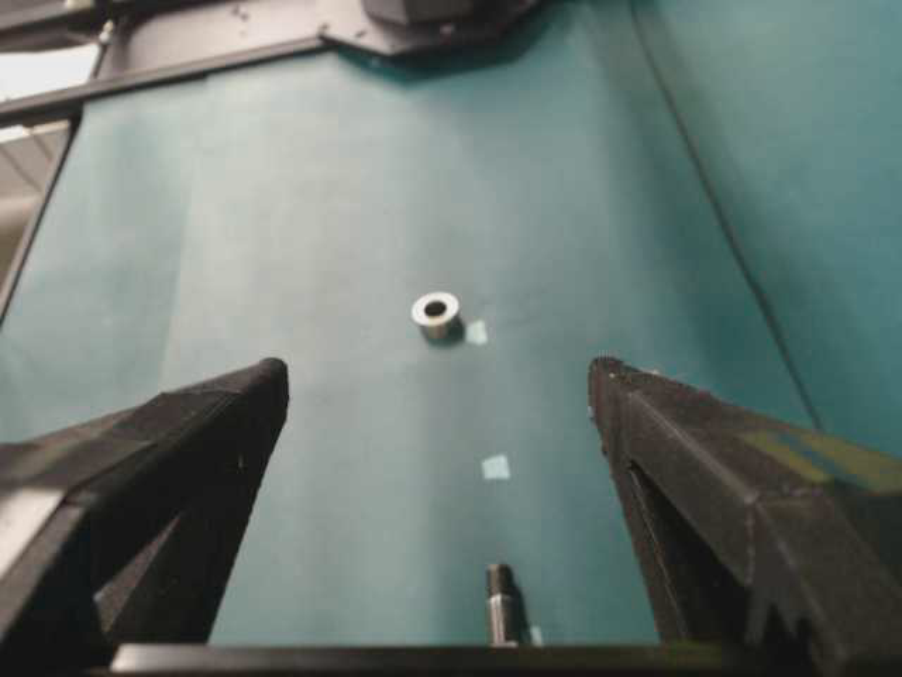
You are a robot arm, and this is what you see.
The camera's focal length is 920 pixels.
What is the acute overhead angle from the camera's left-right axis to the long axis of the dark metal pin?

88°

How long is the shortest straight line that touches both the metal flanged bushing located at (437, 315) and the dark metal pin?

14.5 cm

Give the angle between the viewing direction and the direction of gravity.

44°

